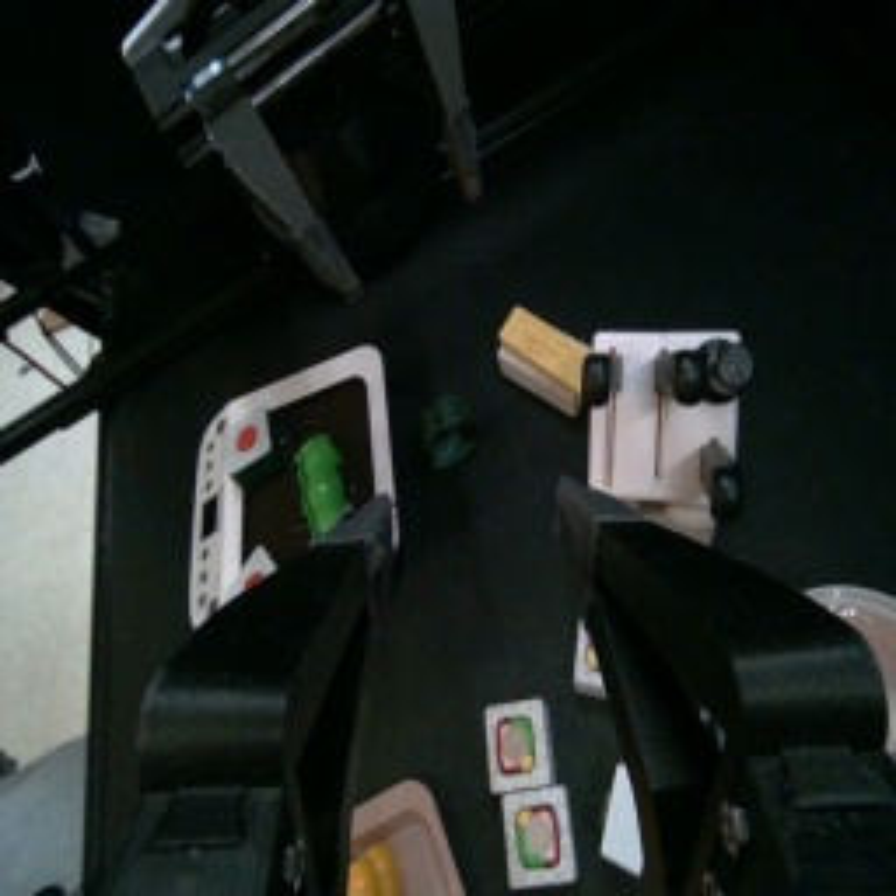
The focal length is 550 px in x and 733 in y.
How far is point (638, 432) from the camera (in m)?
0.28
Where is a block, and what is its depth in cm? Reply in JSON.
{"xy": [519, 736], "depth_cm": 33.1}
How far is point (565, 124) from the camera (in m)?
0.55
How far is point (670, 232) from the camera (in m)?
0.47
